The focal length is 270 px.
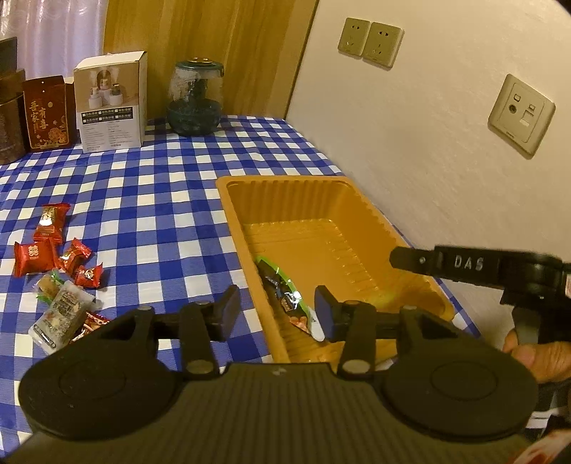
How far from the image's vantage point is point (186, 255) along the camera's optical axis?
0.313m

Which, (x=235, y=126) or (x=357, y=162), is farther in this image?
(x=235, y=126)

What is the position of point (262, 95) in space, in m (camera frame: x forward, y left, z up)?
(0.662, 0.041, 0.353)

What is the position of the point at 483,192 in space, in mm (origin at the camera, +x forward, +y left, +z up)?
(295, -296, 47)

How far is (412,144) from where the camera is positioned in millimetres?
397

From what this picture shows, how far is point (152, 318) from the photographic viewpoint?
0.083 m

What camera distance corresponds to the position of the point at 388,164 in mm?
451

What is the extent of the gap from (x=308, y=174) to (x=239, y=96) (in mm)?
308

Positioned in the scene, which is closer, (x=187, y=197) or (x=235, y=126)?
(x=187, y=197)

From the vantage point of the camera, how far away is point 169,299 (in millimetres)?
264

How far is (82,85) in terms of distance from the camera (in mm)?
336

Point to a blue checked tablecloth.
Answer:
(150, 186)

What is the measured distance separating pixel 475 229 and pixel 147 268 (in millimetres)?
449

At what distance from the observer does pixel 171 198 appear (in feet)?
1.259

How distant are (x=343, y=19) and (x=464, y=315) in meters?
0.641

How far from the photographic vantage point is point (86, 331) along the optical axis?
0.639 ft

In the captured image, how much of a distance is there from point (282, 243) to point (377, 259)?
5.21 inches

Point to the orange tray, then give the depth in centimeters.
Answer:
(228, 200), 30.5 centimeters

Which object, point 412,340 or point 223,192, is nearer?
point 412,340
